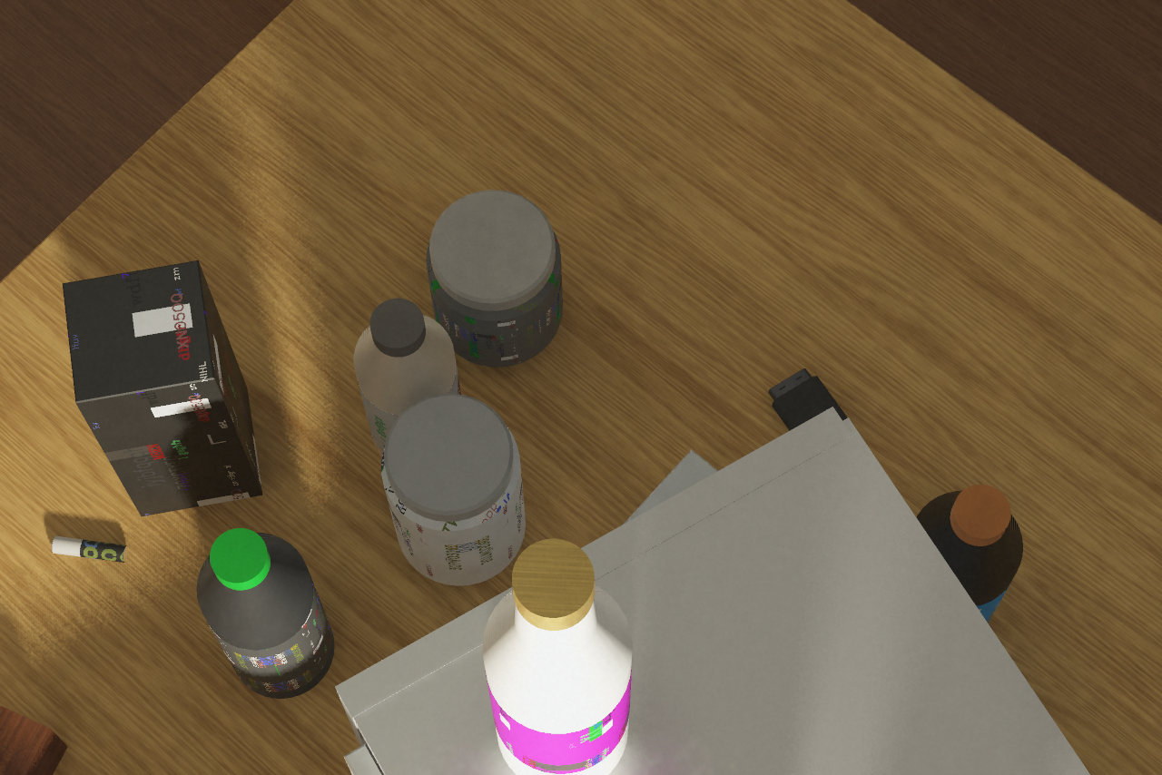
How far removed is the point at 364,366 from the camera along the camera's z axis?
129.7cm

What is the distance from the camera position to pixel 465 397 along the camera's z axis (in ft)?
4.213

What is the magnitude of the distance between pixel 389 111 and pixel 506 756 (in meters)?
0.592

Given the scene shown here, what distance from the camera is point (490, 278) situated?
1346 mm

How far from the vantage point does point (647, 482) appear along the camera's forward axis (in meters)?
1.403

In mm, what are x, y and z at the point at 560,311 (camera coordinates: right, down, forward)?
(-13, -47, 1423)

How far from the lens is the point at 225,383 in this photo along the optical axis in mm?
1284

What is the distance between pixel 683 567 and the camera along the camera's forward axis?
1075 mm

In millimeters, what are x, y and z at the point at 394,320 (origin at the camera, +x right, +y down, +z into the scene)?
(-103, -37, 1265)

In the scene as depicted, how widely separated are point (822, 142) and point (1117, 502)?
299 mm

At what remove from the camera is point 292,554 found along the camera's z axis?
1.247 m

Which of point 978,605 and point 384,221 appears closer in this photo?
point 978,605

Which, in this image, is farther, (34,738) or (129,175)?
(129,175)

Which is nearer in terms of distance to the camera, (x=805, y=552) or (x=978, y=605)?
(x=805, y=552)

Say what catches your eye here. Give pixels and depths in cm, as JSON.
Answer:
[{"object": "bottle", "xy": [558, 666], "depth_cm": 88.0}, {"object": "jar", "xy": [496, 278], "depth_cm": 134.6}]

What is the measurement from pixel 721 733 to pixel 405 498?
11.32 inches

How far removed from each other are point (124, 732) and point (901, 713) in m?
0.513

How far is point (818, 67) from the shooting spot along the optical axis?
4.951 feet
